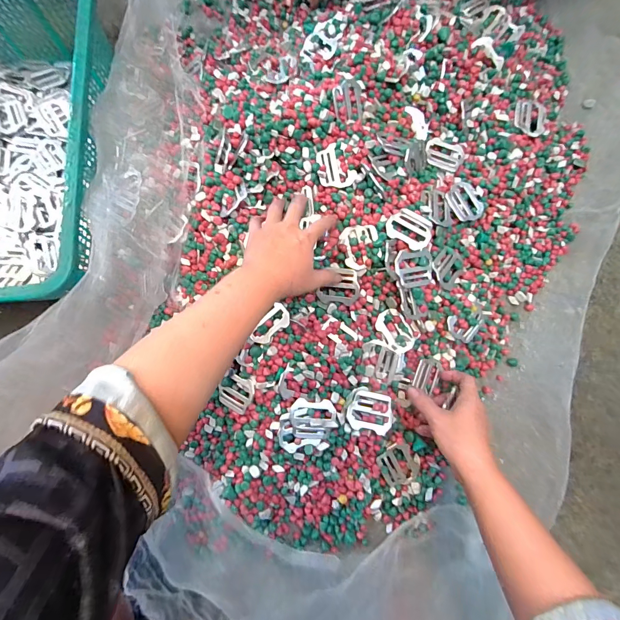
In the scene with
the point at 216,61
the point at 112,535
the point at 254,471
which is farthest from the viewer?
the point at 216,61

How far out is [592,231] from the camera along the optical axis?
51.2 cm

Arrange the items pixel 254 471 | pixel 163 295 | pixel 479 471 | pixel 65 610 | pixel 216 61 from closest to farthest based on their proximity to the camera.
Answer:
1. pixel 65 610
2. pixel 479 471
3. pixel 254 471
4. pixel 163 295
5. pixel 216 61

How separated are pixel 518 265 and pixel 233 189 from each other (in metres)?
0.423

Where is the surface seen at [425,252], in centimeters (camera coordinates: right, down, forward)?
(15.0, -7.4, 44.9)

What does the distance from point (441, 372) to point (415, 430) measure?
0.280 feet

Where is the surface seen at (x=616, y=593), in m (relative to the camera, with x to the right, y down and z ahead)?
(0.400, 0.371, 0.451)

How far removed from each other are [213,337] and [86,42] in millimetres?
479

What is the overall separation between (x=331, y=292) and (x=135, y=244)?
0.960ft

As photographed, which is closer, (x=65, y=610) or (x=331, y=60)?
(x=65, y=610)

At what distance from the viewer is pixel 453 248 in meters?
0.476

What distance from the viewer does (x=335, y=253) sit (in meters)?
0.451

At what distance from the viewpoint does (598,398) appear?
490 mm

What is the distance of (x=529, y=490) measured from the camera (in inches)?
17.87

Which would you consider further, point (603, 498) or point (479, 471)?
point (603, 498)

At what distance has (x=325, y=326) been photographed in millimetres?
464

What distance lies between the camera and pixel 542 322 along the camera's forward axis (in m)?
0.499

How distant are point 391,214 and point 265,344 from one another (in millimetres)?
236

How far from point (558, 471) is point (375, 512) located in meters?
0.248

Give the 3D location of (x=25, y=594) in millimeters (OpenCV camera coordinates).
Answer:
(-118, 118, 143)

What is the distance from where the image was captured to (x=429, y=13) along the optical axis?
502 mm

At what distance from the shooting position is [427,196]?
47.4 centimetres
